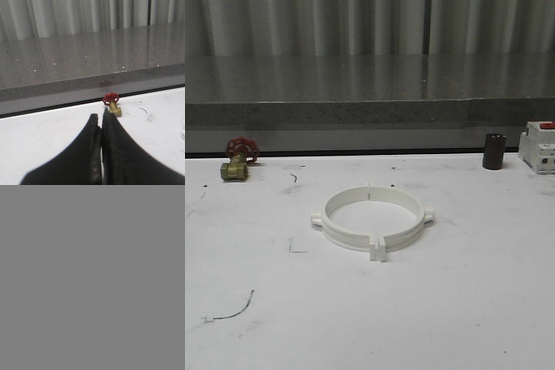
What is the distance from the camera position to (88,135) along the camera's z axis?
9.5cm

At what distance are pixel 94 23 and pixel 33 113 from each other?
75.0cm

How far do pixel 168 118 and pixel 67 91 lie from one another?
12.08 inches

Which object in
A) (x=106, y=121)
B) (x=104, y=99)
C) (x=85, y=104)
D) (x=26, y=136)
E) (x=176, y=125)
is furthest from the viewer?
(x=85, y=104)

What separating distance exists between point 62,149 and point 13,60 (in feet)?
1.59

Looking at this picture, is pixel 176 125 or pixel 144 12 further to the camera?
pixel 144 12

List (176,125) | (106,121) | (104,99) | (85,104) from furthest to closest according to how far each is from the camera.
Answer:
1. (85,104)
2. (104,99)
3. (176,125)
4. (106,121)

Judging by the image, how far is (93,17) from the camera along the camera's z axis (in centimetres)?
112.7

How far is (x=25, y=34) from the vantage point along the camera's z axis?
114.0cm

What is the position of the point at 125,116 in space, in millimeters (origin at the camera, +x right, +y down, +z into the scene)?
(94, 69, 539)

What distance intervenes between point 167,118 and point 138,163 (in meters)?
0.48

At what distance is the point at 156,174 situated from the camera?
0.201 ft

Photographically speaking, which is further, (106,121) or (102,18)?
(102,18)

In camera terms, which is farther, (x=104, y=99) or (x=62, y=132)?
(x=104, y=99)

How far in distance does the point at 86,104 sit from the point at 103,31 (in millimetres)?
679

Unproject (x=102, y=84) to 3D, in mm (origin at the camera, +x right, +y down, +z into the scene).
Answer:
(30, -25, 599)

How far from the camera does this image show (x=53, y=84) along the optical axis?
57.8 centimetres

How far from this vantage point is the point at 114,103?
56.0cm

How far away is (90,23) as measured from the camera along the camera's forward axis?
45.64 inches

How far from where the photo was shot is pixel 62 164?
6.8cm

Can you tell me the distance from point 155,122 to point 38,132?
0.32 meters

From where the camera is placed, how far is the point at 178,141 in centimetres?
43.5

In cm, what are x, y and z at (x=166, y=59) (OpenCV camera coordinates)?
(25.2, -11.3, 63.1)
